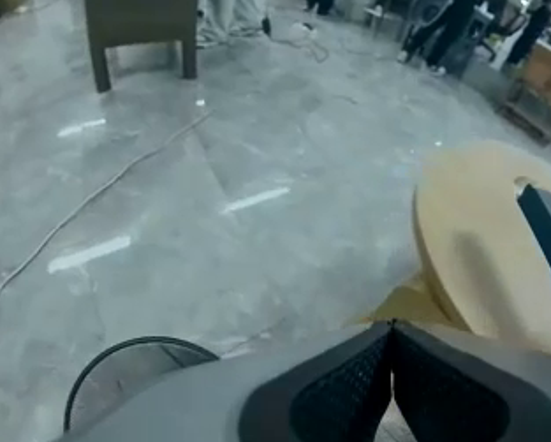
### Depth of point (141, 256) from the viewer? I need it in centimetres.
It's 67.9 cm away.

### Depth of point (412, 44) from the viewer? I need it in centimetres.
It's 189.0 cm away.

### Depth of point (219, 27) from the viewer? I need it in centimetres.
It's 150.8 cm away.

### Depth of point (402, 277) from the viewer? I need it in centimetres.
It's 67.9 cm away.

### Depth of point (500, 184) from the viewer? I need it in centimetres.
It's 26.8 cm away.

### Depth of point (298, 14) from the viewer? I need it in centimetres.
It's 243.3 cm away.

